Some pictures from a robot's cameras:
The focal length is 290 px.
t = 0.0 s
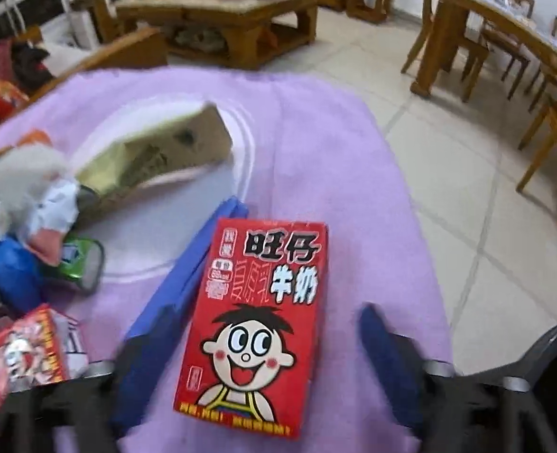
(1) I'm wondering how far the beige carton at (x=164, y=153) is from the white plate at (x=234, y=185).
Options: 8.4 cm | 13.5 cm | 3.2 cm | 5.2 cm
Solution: 5.2 cm
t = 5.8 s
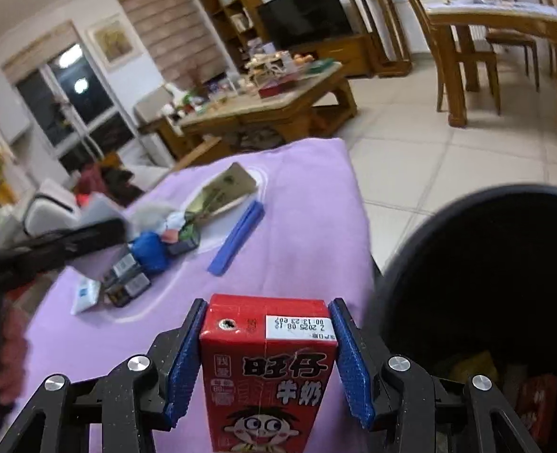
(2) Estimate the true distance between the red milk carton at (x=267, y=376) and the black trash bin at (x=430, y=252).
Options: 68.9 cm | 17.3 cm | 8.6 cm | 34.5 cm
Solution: 17.3 cm
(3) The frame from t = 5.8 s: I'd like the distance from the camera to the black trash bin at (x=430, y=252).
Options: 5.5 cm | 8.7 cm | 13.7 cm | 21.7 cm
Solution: 21.7 cm
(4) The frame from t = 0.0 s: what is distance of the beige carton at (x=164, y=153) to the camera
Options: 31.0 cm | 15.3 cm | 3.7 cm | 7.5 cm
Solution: 15.3 cm
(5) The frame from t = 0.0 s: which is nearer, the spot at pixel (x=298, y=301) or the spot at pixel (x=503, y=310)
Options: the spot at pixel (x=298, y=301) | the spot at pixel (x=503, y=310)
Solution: the spot at pixel (x=298, y=301)
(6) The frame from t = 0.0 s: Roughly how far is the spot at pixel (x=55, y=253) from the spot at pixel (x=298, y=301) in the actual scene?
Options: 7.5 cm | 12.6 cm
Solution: 12.6 cm
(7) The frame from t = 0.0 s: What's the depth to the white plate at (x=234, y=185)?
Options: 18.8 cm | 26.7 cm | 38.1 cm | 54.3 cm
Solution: 18.8 cm
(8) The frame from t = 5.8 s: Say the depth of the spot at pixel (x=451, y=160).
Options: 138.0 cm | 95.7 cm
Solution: 138.0 cm
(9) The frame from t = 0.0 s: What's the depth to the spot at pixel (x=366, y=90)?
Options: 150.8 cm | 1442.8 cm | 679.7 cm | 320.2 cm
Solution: 150.8 cm
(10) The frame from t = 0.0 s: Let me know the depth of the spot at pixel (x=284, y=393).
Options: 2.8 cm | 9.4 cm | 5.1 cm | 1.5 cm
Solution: 9.4 cm
